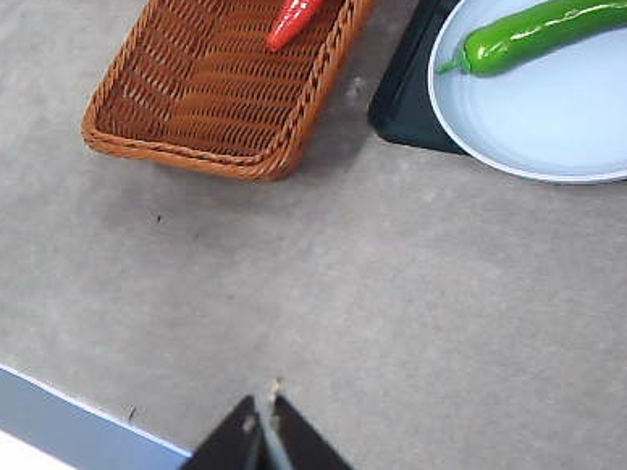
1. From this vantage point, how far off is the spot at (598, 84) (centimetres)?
Close to 47.2 cm.
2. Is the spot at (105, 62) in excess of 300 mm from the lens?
Yes
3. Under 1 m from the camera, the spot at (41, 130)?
Yes
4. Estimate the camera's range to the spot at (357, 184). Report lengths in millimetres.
The depth is 508 mm.
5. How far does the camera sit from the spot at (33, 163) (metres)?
It's about 0.647 m away.
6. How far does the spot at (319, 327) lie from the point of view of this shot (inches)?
Around 18.3 in.
